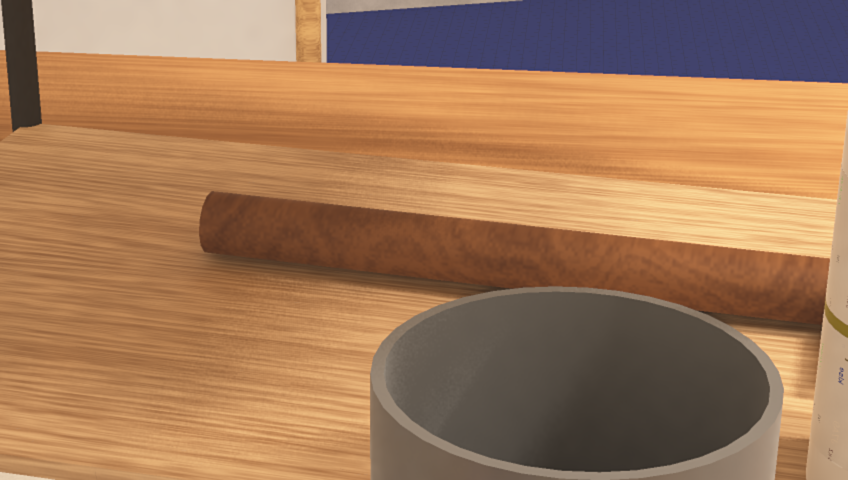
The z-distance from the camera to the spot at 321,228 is 64.9cm.
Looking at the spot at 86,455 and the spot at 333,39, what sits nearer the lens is the spot at 86,455.
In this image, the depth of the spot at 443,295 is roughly 64.3cm.
